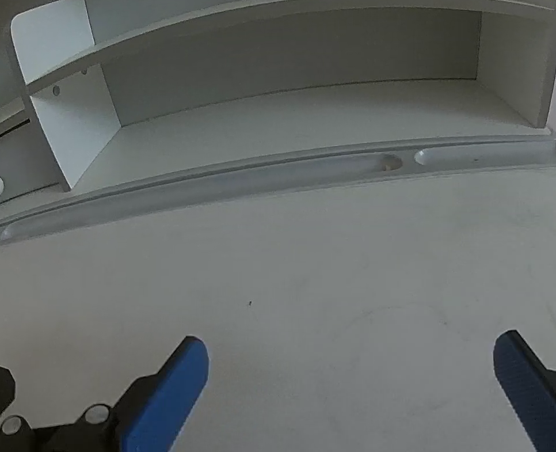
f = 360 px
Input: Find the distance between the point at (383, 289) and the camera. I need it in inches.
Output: I'd say 6.6 in.
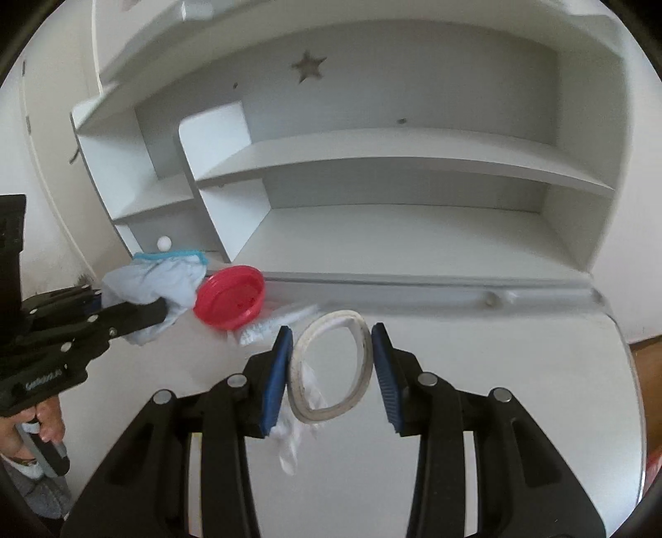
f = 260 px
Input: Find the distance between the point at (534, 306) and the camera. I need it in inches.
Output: I'd say 7.9 in.
